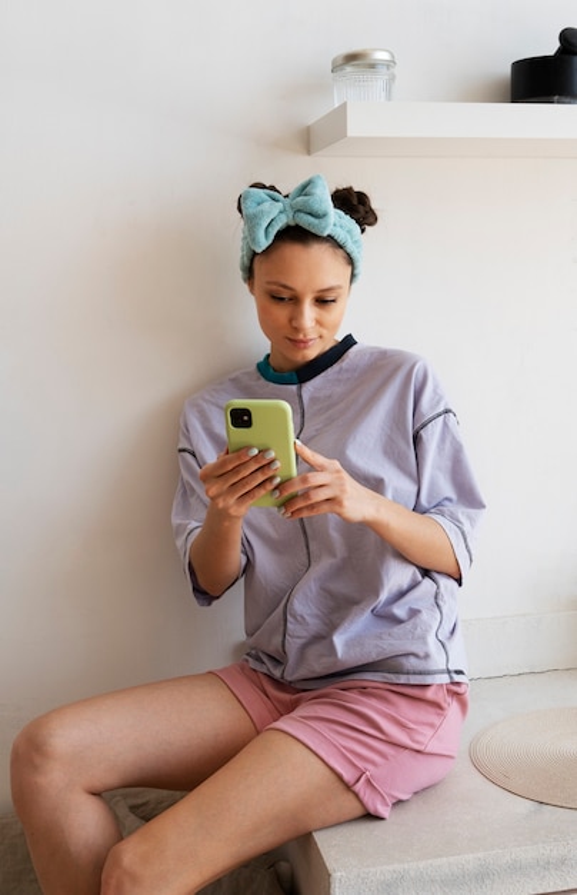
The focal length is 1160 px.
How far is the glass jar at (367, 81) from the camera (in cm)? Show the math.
Edge pixels: (331, 75), (395, 75)
True span ~ 8.6 cm
Span in pixels = 395 - 331 = 64 px
Depth = focal length * true span / span in pixels = 1160 * 8.6 / 64 = 155.9 cm
